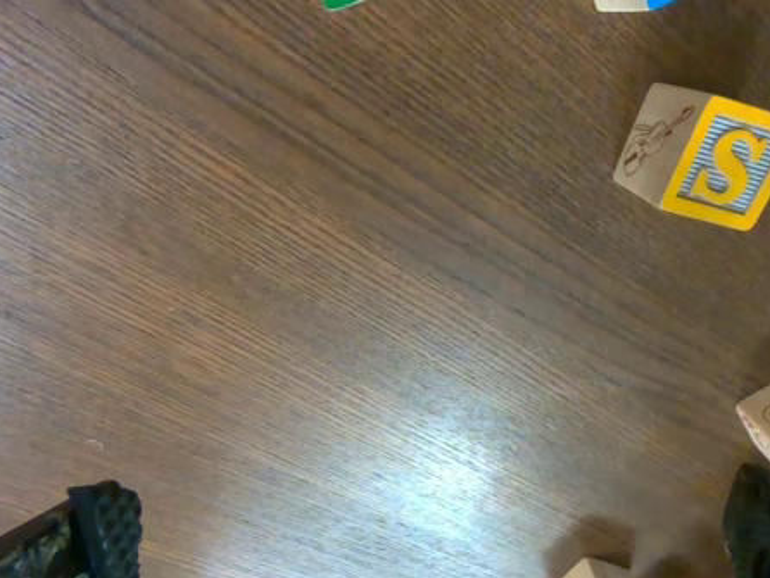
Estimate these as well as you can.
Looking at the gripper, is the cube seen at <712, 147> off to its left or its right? The cube seen at <712, 147>? right.
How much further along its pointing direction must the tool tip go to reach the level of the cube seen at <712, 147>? Still 77 mm.
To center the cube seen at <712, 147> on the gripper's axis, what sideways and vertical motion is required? You'd move 77 mm to the right and 47 mm up.
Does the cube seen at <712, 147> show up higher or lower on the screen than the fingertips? In the 2D image, the cube seen at <712, 147> appears higher than the fingertips.
